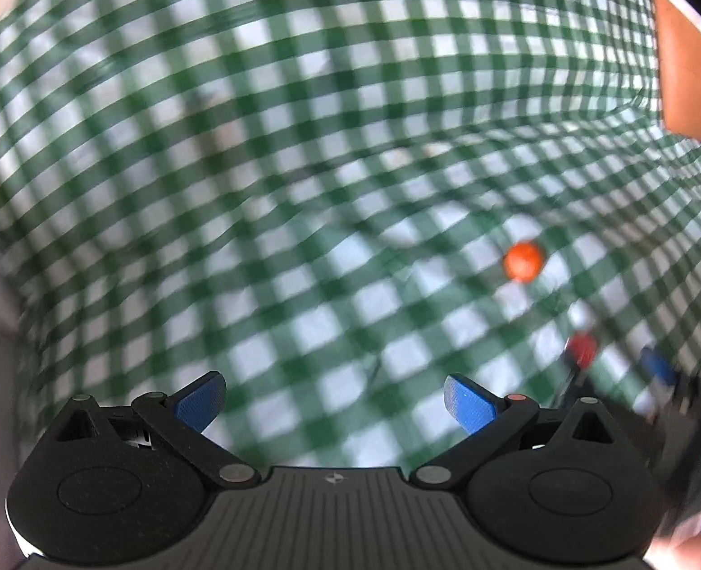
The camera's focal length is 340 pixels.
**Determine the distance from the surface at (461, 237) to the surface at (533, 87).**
~35.2 cm.

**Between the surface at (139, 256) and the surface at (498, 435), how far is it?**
~41.2 cm.

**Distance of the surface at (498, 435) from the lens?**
~7.3 cm.

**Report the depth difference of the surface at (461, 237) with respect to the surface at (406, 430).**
~9.4 cm.

